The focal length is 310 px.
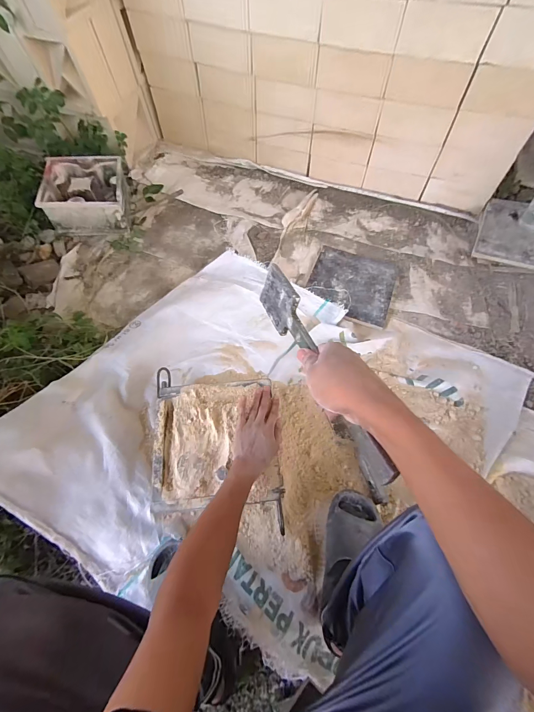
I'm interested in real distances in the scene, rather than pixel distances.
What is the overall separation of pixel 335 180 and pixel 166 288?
2.285ft

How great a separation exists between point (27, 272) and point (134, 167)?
537 mm

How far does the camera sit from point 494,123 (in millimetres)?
799

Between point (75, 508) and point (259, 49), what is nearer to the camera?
point (75, 508)

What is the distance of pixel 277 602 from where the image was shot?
1.931 ft

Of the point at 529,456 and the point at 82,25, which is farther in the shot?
the point at 82,25

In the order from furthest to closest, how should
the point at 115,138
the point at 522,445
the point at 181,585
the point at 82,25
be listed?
the point at 115,138 → the point at 82,25 → the point at 522,445 → the point at 181,585

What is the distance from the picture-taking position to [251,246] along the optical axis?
994 mm

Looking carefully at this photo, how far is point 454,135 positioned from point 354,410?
0.988m

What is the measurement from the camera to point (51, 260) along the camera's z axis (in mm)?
946

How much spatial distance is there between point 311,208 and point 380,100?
336mm

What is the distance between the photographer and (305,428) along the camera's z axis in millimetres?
745

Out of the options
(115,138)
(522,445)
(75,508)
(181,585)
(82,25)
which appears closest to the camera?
(181,585)

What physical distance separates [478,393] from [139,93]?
1.402m

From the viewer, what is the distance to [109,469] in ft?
2.175

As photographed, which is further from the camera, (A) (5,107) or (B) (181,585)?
(A) (5,107)

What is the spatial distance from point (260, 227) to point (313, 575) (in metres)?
0.973

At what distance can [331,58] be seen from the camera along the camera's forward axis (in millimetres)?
814

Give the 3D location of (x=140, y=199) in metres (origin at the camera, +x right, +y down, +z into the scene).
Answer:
(-0.445, -0.550, 1.088)

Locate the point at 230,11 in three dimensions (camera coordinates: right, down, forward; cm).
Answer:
(-9.6, -90.4, 81.2)

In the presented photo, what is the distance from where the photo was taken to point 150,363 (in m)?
0.802

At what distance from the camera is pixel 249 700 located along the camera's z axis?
1.769 ft

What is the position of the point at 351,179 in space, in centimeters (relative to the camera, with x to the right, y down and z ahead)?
(28.8, -60.4, 105.9)
